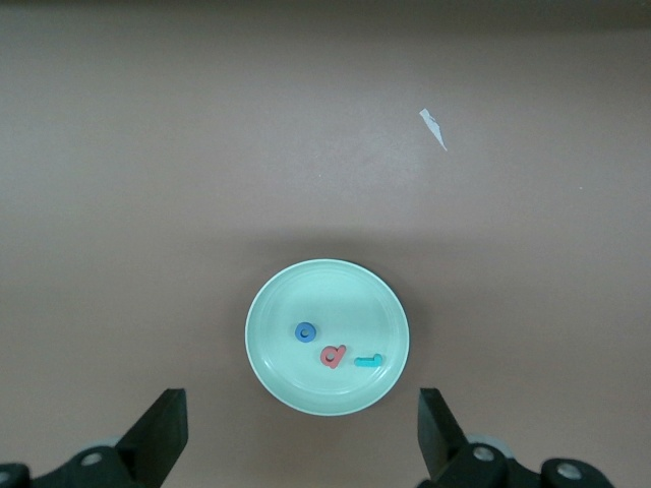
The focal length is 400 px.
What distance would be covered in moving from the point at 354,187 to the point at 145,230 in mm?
268

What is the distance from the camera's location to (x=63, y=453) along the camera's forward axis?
551mm

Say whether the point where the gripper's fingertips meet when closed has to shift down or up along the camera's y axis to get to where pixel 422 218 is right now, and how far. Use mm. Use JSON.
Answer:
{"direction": "up", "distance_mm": 99}

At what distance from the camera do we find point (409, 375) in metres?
0.500

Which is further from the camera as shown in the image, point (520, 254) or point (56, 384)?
point (56, 384)

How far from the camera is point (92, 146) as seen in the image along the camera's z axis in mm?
486

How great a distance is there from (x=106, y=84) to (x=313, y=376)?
1.449 feet

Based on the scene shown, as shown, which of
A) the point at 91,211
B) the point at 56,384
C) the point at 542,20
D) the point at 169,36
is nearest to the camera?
the point at 542,20

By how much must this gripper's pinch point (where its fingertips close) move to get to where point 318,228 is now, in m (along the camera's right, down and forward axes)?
(-0.002, -0.087, 0.317)

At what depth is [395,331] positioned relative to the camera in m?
0.478

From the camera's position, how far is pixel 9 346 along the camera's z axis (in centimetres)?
53.3

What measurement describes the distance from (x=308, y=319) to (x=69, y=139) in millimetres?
373

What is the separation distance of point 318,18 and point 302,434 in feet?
1.695

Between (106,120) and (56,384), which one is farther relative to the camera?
(56,384)

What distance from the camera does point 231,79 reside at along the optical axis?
464 millimetres

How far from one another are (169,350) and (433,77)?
0.472m

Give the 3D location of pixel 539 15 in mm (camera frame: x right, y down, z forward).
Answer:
(234, -258, 432)

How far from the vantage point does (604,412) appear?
48.9 cm

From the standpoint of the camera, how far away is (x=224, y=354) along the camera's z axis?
513mm

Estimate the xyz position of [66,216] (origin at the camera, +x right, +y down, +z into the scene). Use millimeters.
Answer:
(-336, -42, 501)

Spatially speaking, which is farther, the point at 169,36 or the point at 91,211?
the point at 91,211

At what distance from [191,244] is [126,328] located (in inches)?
5.81

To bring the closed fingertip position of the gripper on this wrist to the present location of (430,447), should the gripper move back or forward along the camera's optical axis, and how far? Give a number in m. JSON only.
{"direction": "back", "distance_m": 0.033}

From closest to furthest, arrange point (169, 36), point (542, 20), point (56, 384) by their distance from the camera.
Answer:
point (542, 20), point (169, 36), point (56, 384)

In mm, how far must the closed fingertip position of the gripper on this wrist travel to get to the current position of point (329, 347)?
335

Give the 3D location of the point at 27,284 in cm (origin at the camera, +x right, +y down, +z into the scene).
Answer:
(-39.9, 4.7, 51.8)

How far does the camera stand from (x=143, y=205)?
0.492 meters
